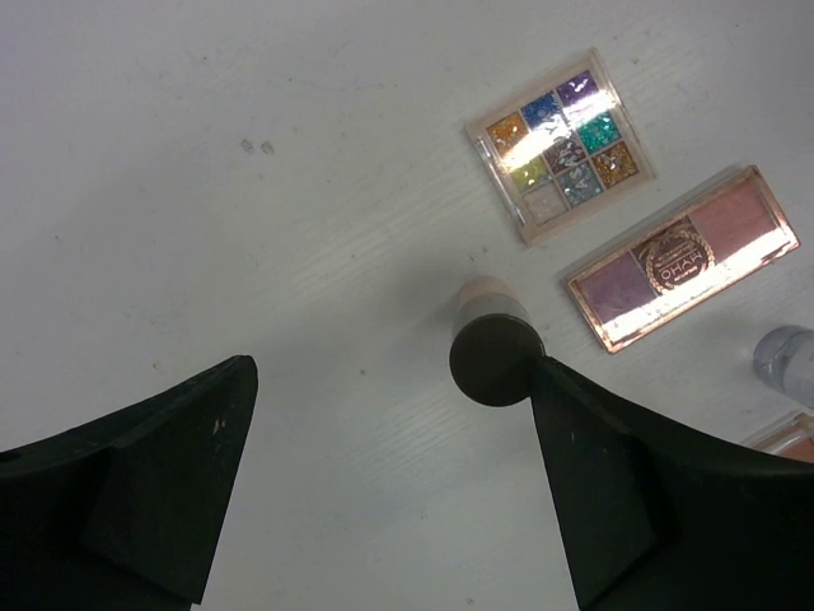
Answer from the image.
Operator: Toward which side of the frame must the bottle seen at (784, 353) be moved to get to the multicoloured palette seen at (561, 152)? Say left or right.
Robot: Left.
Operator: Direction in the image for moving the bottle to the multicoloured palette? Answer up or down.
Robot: Up.
